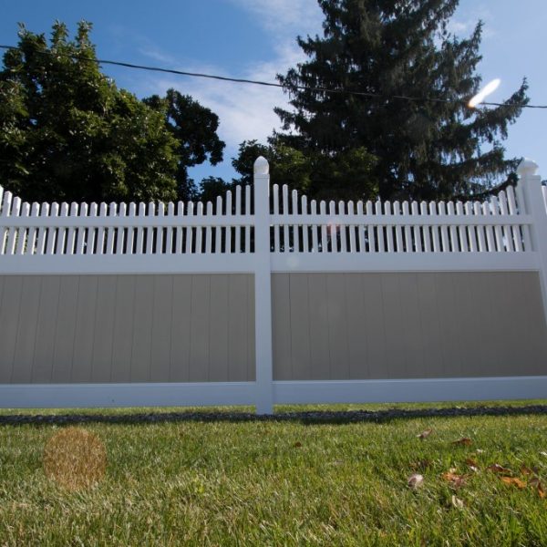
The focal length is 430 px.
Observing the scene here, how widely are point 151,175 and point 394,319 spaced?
28.1 feet

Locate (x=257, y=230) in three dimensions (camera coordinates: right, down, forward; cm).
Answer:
(-21, -57, 570)

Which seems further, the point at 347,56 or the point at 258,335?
the point at 347,56

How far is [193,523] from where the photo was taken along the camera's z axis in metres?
1.61

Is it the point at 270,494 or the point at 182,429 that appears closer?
the point at 270,494

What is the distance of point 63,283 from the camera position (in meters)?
5.55

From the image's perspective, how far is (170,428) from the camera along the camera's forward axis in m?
4.04

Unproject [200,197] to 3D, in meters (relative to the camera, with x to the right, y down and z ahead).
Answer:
(-2.45, -2.55, 14.46)

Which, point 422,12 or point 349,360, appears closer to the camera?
point 349,360

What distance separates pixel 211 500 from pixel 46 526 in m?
0.63

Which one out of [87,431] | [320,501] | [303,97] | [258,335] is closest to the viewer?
[320,501]

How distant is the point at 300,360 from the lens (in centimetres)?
546

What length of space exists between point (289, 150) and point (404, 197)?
5.41 meters

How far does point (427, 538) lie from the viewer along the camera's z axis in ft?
4.68

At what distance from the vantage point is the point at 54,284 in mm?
5547

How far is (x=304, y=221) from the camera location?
571 cm

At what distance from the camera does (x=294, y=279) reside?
18.5 feet

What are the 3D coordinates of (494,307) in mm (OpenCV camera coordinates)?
(2912, 450, 5695)

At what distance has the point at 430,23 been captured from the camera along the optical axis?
58.5ft

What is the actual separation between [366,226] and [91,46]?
10.2 metres

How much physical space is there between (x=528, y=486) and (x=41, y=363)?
5298 mm

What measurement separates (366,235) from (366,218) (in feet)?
1.74

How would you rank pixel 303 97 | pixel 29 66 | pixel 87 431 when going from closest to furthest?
pixel 87 431
pixel 29 66
pixel 303 97
